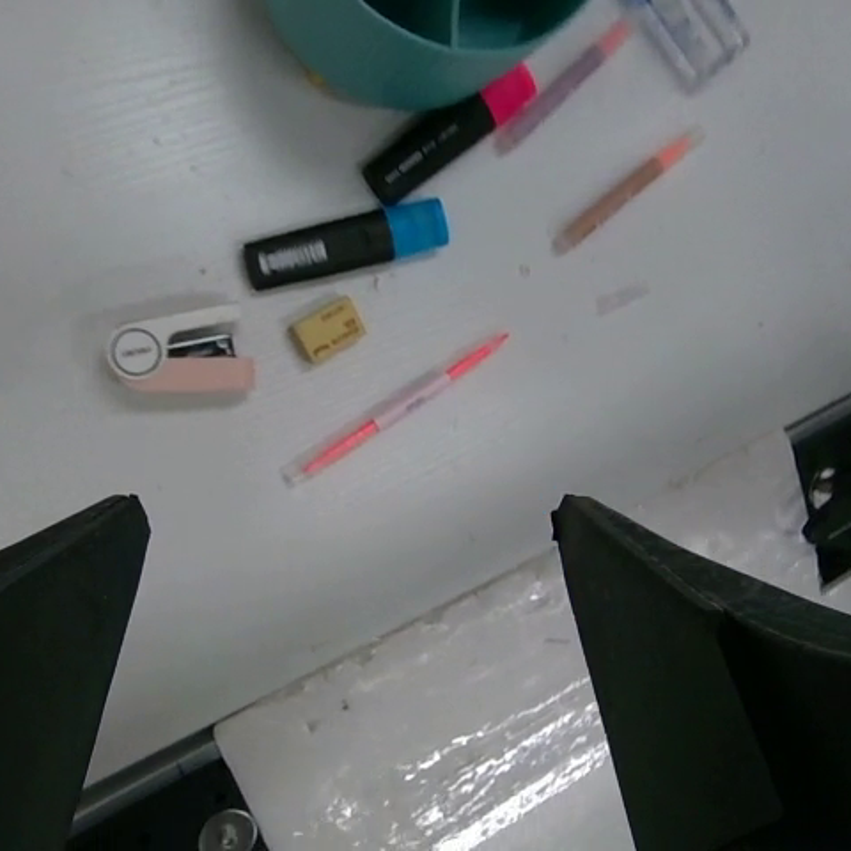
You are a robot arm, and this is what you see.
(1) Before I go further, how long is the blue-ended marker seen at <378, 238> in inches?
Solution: 4.1
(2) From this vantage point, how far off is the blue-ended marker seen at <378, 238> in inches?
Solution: 13.5
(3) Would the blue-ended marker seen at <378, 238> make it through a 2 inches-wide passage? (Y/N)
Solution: Y.
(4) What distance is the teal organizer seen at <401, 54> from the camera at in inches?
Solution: 10.7
